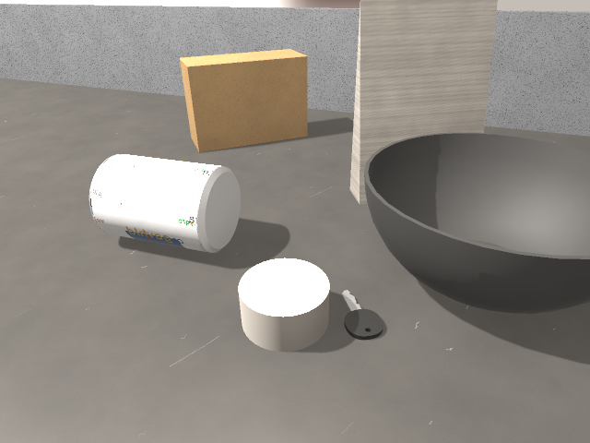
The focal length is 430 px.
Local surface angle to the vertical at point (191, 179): 66°
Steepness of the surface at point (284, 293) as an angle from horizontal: 0°
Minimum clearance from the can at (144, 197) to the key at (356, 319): 4 in
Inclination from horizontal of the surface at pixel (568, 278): 82°
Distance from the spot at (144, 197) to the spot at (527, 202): 13 in
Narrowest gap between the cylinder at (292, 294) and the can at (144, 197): 2 in
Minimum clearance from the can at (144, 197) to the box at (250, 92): 6 in
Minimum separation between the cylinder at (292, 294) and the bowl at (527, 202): 2 in
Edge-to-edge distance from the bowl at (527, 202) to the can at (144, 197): 5 in
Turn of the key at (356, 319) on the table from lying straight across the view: 76°
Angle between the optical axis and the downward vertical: 59°
